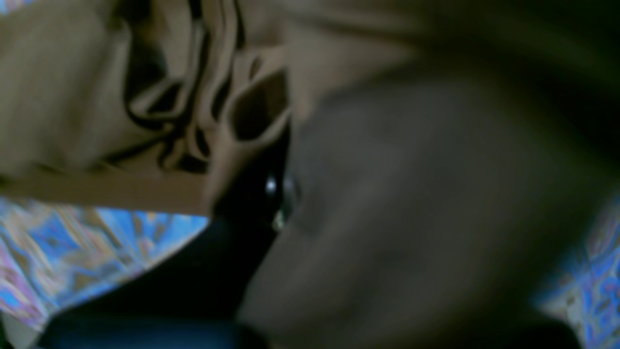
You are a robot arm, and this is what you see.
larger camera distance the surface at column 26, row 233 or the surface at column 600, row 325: the surface at column 600, row 325
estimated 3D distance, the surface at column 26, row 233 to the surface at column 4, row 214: 0.7 inches
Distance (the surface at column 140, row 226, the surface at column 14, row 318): 5.2 inches
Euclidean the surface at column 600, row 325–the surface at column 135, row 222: 13.8 inches
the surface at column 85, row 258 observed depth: 7.0 inches
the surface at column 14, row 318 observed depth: 7.3 inches
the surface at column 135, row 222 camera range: 6.4 inches
